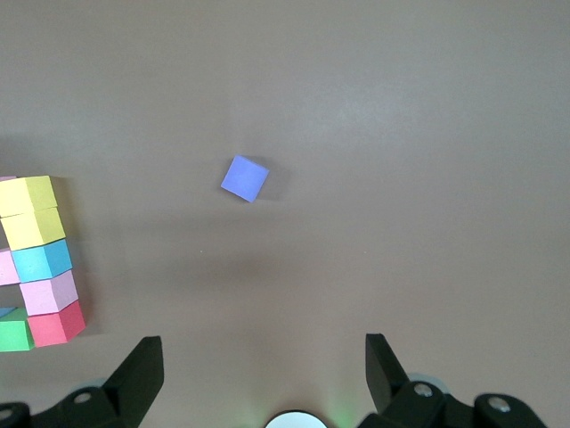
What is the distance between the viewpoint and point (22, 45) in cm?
60.3

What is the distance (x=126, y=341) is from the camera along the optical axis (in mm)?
697

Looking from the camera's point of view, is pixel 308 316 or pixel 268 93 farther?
pixel 308 316

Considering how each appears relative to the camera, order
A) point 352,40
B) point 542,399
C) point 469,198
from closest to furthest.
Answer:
1. point 352,40
2. point 469,198
3. point 542,399

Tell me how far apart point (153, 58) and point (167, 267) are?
0.383 m

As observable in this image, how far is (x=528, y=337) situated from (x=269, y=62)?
720 mm

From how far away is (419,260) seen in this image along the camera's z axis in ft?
2.137

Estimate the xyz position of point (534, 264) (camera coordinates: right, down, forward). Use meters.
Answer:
(0.469, 0.093, 0.646)

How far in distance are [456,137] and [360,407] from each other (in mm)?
567

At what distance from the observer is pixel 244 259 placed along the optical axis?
25.97 inches

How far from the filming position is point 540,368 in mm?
683

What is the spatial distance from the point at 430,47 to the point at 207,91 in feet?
1.288

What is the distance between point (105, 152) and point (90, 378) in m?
0.470

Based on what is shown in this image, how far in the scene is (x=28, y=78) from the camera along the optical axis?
61.2 centimetres

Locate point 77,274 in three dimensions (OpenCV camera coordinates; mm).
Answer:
(-415, 116, 674)

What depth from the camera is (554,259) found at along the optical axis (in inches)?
25.34

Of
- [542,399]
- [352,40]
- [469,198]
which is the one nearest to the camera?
[352,40]

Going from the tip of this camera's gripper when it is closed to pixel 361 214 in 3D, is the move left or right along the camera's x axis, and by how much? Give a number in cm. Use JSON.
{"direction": "right", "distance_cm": 14.8}

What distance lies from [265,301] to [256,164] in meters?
0.274

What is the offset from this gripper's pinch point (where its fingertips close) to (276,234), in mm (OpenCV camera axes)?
(-9, -25, 486)

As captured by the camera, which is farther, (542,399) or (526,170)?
(542,399)

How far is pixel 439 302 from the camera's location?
26.18 inches

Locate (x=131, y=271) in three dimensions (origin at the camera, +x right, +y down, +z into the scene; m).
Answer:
(-0.304, 0.109, 0.670)

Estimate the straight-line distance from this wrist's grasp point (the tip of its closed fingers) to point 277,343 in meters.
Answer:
0.561

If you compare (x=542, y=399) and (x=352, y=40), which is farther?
(x=542, y=399)

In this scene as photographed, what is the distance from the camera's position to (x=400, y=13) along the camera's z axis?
0.578 m

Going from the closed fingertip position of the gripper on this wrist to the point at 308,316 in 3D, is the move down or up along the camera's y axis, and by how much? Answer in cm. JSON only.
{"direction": "down", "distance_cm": 13.8}
